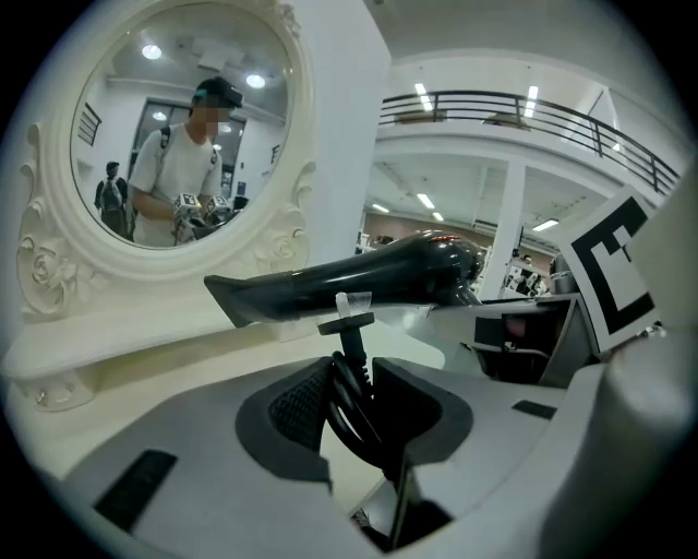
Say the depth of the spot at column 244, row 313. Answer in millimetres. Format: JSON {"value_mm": 124}
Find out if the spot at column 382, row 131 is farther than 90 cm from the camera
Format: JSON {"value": true}
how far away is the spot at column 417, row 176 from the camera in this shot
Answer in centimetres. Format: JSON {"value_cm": 295.4}
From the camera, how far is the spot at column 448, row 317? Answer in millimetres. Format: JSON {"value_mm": 138}
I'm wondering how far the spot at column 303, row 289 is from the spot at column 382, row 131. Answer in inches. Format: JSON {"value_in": 119.0}
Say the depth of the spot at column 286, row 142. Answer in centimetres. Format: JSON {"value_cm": 30.3}
